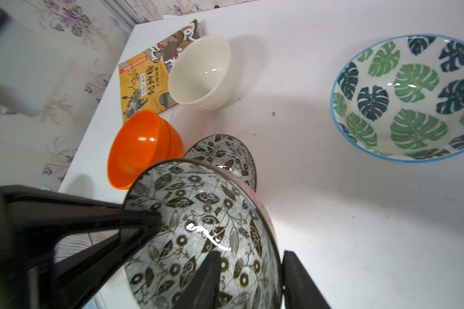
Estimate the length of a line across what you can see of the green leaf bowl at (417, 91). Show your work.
Actual size ≈ 12.1 cm
Edges: (416, 34), (416, 162)
Size in pixels = 162 - 34 = 128 px
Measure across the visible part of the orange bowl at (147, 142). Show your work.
Actual size ≈ 11.6 cm
Edges: (107, 165), (172, 126)
Size in pixels = √((172 - 107)² + (165 - 126)²) = 76 px
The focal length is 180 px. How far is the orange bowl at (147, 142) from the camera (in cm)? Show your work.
Depth = focal length · actual size / size in pixels = 180 · 11.6 / 76 = 27.5 cm
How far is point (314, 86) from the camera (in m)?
0.259
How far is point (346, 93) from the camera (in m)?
0.201
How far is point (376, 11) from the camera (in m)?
0.256
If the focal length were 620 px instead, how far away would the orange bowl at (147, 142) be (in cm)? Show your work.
Depth = focal length · actual size / size in pixels = 620 · 11.6 / 76 = 94.6 cm
